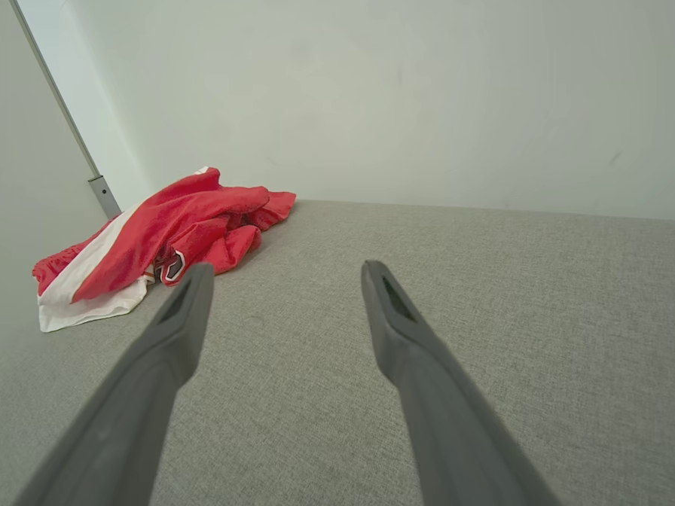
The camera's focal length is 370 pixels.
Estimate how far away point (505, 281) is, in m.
0.265
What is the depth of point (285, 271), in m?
0.349
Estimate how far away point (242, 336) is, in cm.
28.1
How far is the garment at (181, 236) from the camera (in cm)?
39.3
